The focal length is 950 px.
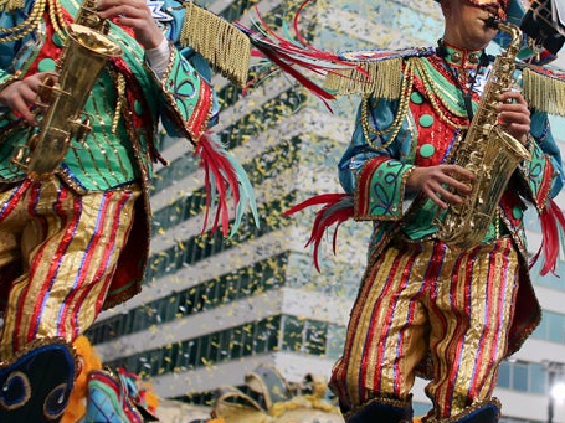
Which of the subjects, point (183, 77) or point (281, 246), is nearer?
point (183, 77)

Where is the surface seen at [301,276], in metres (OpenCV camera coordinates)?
(0.60, 1.95, 28.93)

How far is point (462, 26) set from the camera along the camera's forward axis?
3939 millimetres

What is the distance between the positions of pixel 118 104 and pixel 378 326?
119cm

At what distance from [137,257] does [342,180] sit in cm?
95

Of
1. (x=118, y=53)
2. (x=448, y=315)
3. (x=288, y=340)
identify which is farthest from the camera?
(x=288, y=340)

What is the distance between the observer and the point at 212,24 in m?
3.54

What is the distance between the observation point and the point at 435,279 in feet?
11.5

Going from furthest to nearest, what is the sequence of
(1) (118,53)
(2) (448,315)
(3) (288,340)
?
1. (3) (288,340)
2. (2) (448,315)
3. (1) (118,53)

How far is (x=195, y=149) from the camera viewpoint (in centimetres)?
361

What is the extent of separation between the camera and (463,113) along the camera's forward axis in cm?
378

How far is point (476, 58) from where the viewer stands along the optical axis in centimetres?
398

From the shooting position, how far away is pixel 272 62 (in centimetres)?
381

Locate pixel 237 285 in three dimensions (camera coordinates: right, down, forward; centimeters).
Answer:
(-139, 243, 3150)

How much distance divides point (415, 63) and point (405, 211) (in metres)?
0.68

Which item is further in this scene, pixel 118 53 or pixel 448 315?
pixel 448 315

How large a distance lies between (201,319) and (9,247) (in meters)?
30.8

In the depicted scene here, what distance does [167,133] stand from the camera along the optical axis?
388cm

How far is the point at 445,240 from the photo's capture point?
11.2 feet

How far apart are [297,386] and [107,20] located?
1536 centimetres

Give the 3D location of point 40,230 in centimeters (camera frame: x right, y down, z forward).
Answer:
(-75, 6, 316)

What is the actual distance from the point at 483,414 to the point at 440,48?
1.59 m

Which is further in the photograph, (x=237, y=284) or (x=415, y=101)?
(x=237, y=284)
